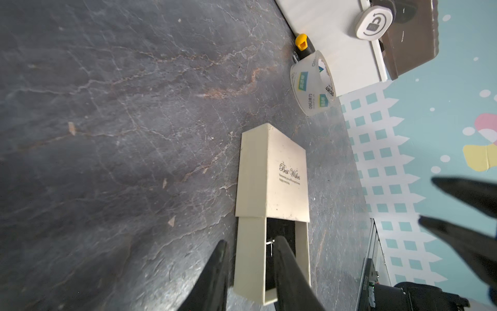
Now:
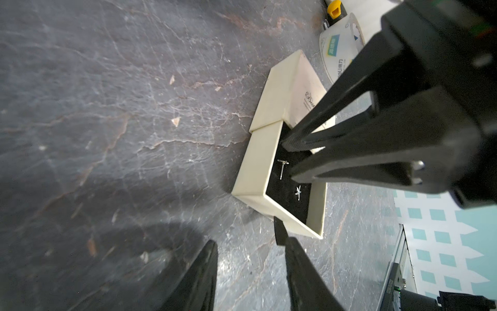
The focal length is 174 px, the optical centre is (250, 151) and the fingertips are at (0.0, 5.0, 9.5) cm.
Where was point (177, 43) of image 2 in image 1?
[165, 145]
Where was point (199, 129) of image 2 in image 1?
[193, 219]
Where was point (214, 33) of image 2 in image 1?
[197, 117]
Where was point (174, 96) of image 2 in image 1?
[168, 198]
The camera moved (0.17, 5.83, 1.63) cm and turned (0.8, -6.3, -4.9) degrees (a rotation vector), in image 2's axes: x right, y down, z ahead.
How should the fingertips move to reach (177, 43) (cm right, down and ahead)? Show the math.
In image 1: (165, 145)
Lens distortion: small, but non-square pixels can throw off triangulation
Estimated depth ≈ 11.2 cm
Right of the camera ≈ -4.7 cm
Down from the camera ≈ -6.5 cm
From the fingertips = (right, down, depth) - fingertips = (-4.7, -6.5, 11.2) - (0.0, 5.0, 9.5) = (-4.7, -11.5, 1.7) cm
Would closing now pinch that exact spot? no
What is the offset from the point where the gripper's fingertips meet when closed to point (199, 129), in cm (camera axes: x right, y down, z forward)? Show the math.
In image 1: (193, 219)
Lens distortion: small
Corrected for the turn = (193, 219) rotated by (-0.8, 6.3, 4.9) degrees = (208, 215)
Disparity in y = 215 - 129 = 86 px
Pixels from centre = 215 - 151 = 64 px
Depth = (focal length · move down - pixels from centre · move ahead) / disparity = (174 · 5.83 - 64 · 1.63) / 86 = (1014.42 - 104.32) / 86 = 910.1 / 86 = 10.6 cm
Right of the camera = (x - centre x) · depth / focal length = (199 - 250) · 10.6 / 174 = -3.1 cm
Down from the camera = (y - centre y) · depth / focal length = (129 - 151) · 10.6 / 174 = -1.3 cm
From the fingertips = (right, down, depth) - fingertips = (-3.1, -1.3, 10.6) - (0.0, 5.0, 9.5) = (-3.1, -6.3, 1.1) cm
Would closing now pinch that exact spot? no
